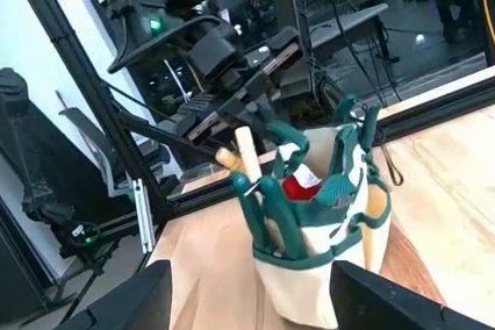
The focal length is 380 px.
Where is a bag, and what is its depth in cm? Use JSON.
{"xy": [311, 232], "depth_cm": 29.6}
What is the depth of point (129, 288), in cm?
8.5
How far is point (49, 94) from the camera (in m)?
3.001
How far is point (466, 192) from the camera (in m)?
0.448
